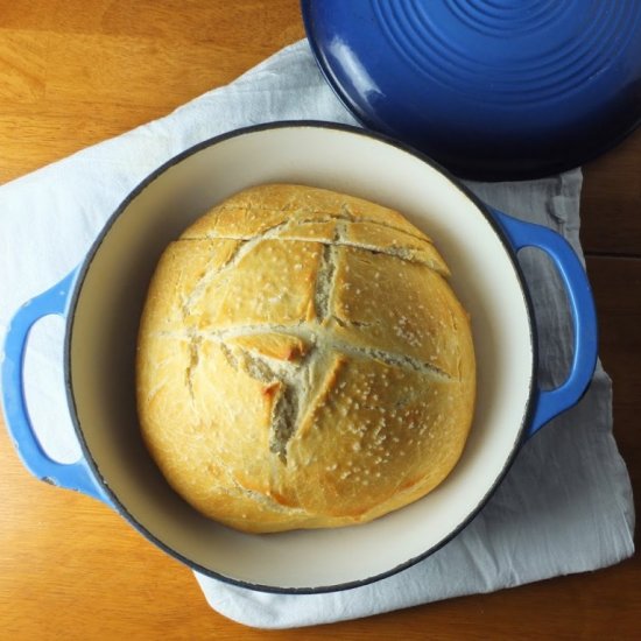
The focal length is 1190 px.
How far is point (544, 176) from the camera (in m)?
0.75
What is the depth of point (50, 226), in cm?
75.5
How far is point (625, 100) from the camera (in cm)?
71.3
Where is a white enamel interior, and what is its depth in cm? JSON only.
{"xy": [122, 315], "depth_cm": 70.7}
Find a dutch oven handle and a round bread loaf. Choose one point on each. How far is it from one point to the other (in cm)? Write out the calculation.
Dutch oven handle: pixel (578, 312), depth ≈ 66.3 cm
Round bread loaf: pixel (302, 361), depth ≈ 63.1 cm
Offset across the image ≈ 15.6 cm
Depth offset = 66.3 - 63.1 = 3.2 cm
Total distance = sqrt(offset across the image^2 + depth offset^2) = sqrt(15.6^2 + 3.2^2) = 15.9 cm
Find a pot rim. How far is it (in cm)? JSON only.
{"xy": [122, 210], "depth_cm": 66.1}
